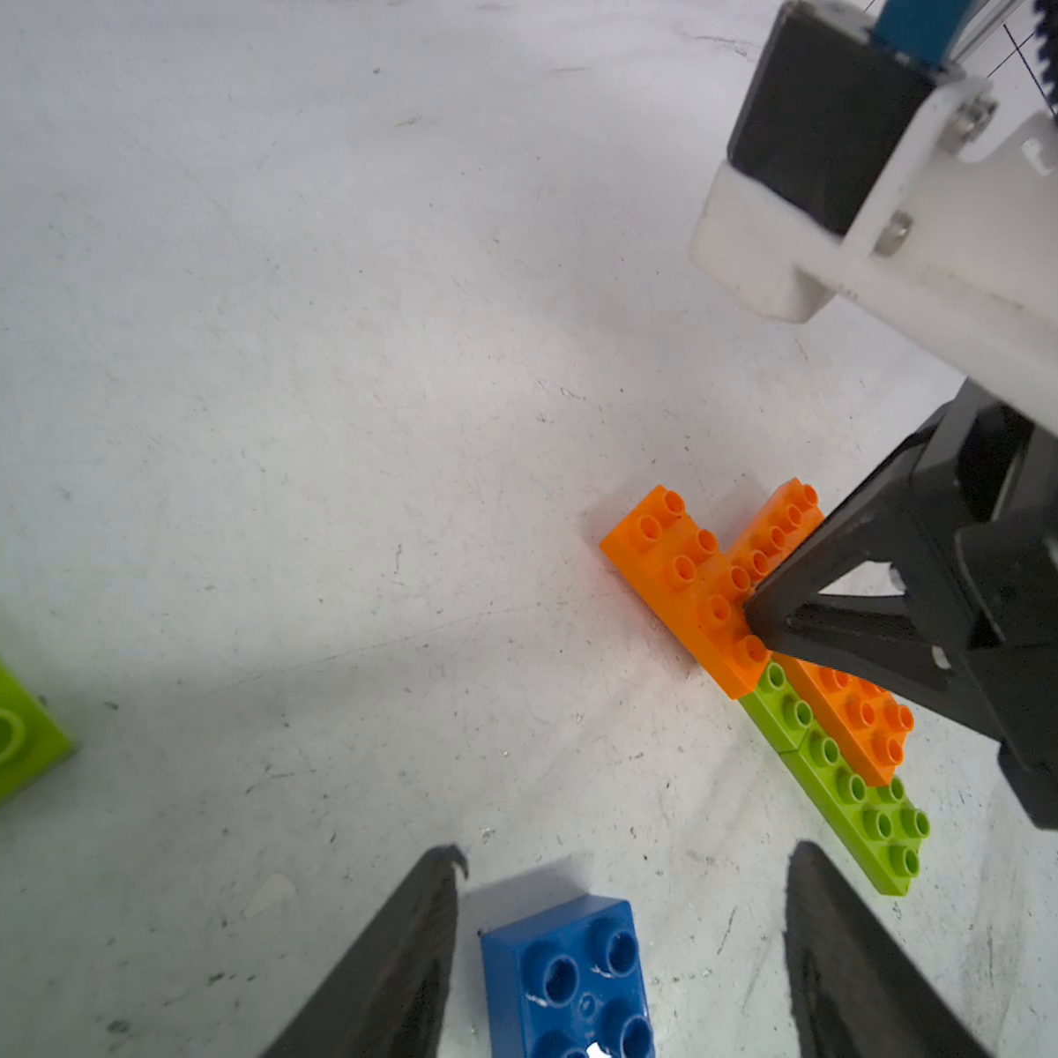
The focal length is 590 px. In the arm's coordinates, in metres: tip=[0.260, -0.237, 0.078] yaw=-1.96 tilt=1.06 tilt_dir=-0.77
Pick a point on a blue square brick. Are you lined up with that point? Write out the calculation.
Blue square brick: at (572, 980)
Where the gripper would land if lowered vertically: (447, 861)
Offset right in the image: about 0.022 m
Offset up in the image: about -0.021 m
Image right, in the arm's axes = (cos(yaw), sin(yaw)) = (cos(-1.96), sin(-1.96)) = (-0.379, -0.925)
Image up, in the arm's axes = (-sin(yaw), cos(yaw)) = (0.925, -0.379)
Move = offset right * image right + offset up * image up = 0.022 * (-0.379, -0.925) + (-0.021) * (0.925, -0.379) = (-0.028, -0.012) m
New position = tip + move = (0.260, -0.237) + (-0.028, -0.012) = (0.232, -0.249) m
Distance to move = sqrt((-0.028)^2 + (-0.012)^2) = 0.030 m
Lined up (within 0.02 m)? 0.030 >= 0.02, so no
